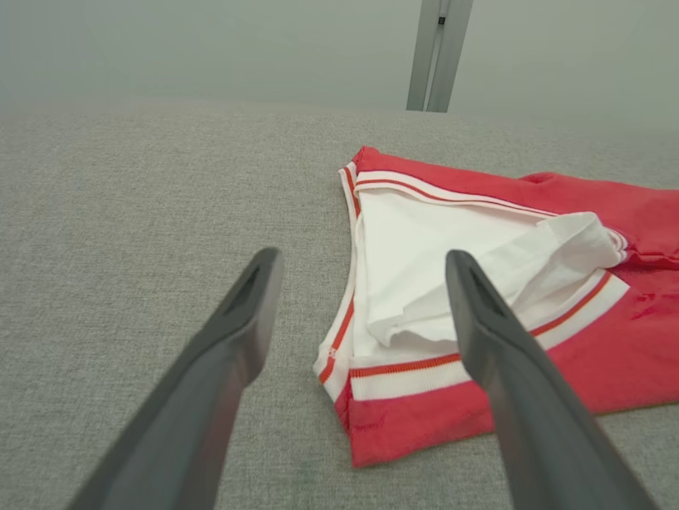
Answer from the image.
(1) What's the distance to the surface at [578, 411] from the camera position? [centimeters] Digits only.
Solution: 6.4
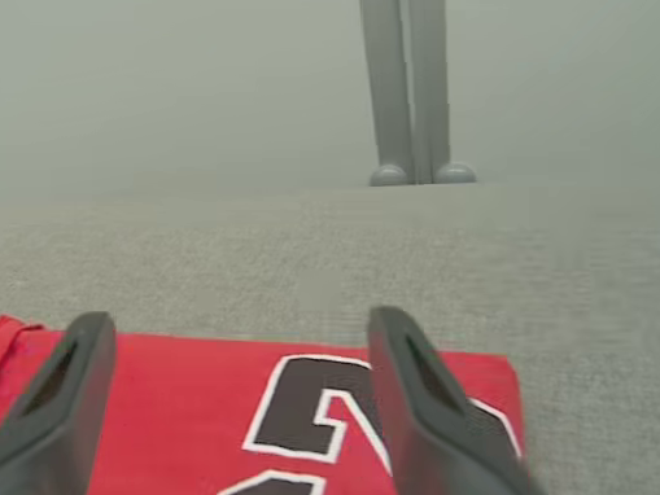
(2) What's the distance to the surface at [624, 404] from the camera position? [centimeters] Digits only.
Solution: 23.8
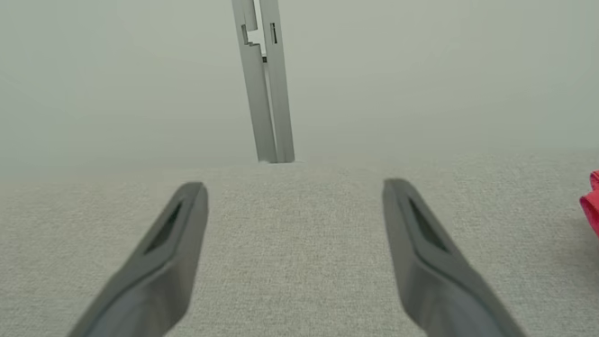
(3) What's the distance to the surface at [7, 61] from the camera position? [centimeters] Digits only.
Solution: 86.5
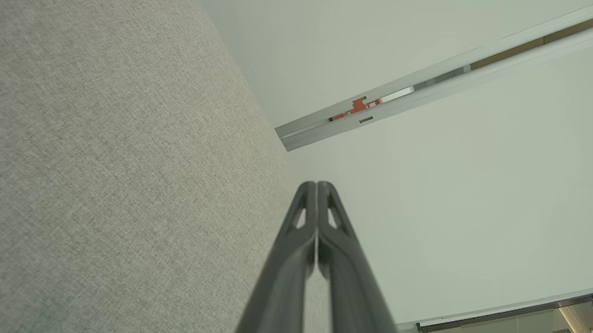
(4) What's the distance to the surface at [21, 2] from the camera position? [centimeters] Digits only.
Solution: 16.9
